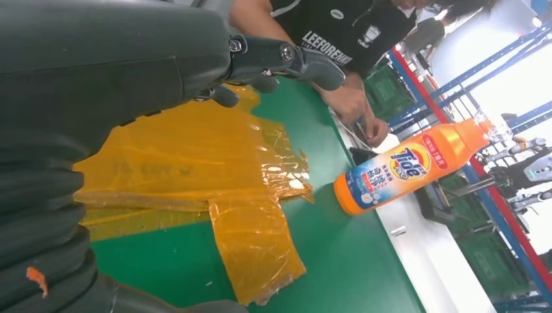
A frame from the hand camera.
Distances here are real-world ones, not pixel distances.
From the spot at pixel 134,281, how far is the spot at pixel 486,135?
It comes to 49.9 cm.
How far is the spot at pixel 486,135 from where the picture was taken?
About 42.3 cm.
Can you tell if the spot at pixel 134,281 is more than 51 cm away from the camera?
No
